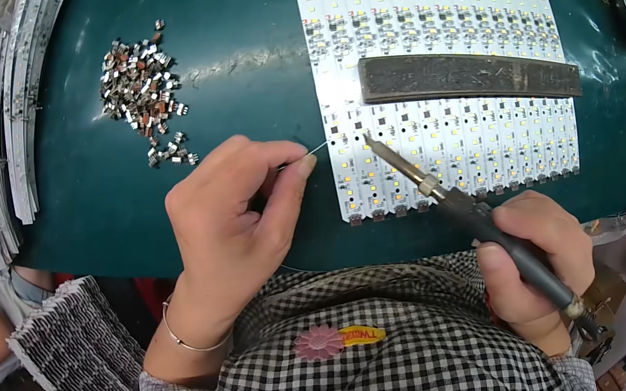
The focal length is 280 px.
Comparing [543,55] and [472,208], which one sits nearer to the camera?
[472,208]

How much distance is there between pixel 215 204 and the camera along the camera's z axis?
133mm

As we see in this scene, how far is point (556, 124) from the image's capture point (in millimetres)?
175

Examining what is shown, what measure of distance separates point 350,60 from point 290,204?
0.359 feet

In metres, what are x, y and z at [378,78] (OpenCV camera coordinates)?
(0.042, -0.077, 0.169)

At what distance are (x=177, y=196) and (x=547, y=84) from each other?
0.278 meters

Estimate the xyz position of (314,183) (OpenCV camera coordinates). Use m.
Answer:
(0.001, -0.009, 0.217)

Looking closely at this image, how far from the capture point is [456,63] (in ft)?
0.531

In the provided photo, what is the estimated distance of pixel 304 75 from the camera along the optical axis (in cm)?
19.1

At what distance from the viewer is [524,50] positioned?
0.164 m

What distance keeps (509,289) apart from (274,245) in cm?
13.7

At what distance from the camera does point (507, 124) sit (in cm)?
18.1

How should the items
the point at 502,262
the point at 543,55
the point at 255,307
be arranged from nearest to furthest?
the point at 502,262
the point at 543,55
the point at 255,307

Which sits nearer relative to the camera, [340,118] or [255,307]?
[340,118]

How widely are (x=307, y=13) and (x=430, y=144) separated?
0.437 feet

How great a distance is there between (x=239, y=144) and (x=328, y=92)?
3.04 inches

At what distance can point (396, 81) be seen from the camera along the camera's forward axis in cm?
16.9

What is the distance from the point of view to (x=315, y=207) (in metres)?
0.224

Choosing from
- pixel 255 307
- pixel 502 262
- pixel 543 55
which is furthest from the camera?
pixel 255 307

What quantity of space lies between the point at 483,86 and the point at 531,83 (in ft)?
0.164

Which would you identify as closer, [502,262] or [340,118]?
[502,262]

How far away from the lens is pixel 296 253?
23.9 cm

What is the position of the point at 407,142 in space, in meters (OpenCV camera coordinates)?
(0.068, -0.038, 0.192)
